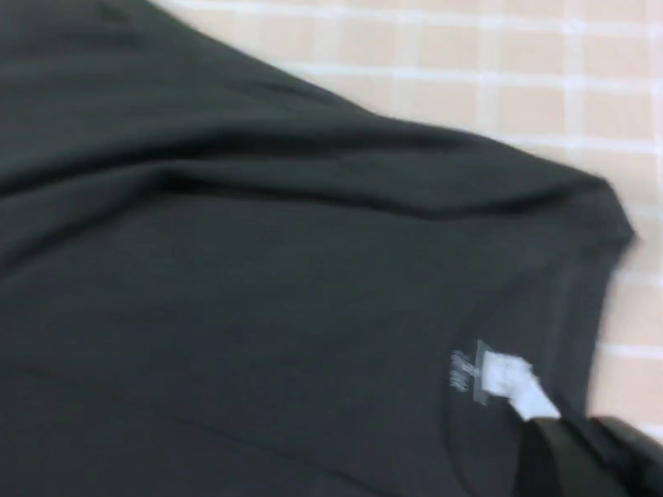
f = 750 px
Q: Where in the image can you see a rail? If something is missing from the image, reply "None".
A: None
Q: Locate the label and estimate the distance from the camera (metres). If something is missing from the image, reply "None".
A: column 503, row 377, 0.377m
